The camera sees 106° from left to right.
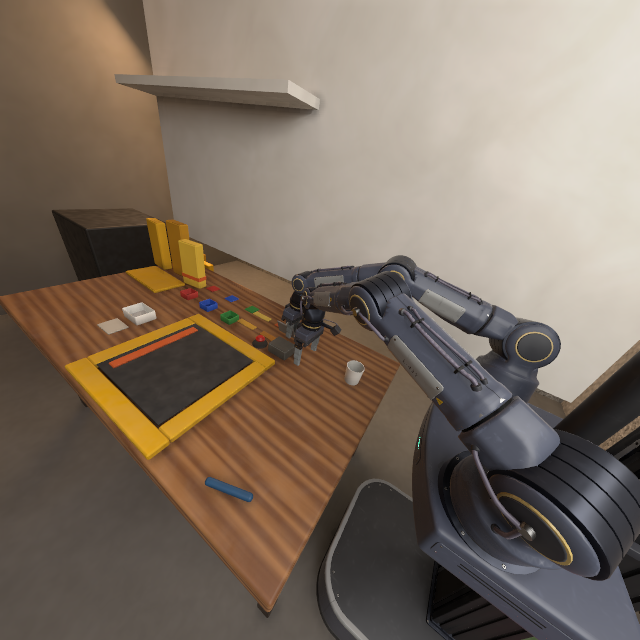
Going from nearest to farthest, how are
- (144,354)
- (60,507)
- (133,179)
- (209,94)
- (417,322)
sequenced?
(417,322) → (144,354) → (60,507) → (209,94) → (133,179)

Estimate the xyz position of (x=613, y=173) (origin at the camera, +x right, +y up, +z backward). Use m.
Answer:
(0.946, 0.472, -0.776)

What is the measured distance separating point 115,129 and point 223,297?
2.026 metres

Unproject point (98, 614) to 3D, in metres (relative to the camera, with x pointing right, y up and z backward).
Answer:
(-0.748, -0.994, -0.813)

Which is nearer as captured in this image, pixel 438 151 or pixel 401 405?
pixel 438 151

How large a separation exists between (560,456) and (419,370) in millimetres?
167

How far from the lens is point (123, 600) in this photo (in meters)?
0.846

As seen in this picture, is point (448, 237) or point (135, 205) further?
point (135, 205)

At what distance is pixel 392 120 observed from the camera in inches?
40.55

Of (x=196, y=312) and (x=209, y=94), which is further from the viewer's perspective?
(x=209, y=94)

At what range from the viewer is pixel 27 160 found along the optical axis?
1706 mm

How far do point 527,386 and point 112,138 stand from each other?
313.8 cm

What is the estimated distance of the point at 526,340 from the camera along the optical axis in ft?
1.754

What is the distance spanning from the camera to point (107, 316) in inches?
39.55

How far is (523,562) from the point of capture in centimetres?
30.1

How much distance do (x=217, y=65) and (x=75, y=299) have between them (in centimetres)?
146.7

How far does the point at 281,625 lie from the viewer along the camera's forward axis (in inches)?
33.77

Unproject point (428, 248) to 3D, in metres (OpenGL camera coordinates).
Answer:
(0.514, 0.339, -1.140)

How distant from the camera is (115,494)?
1.087 meters

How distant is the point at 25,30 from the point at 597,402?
319.4cm

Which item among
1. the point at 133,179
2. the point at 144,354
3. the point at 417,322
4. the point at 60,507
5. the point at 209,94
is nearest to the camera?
the point at 417,322

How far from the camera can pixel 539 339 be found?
52.7 centimetres

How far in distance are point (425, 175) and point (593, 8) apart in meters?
0.548
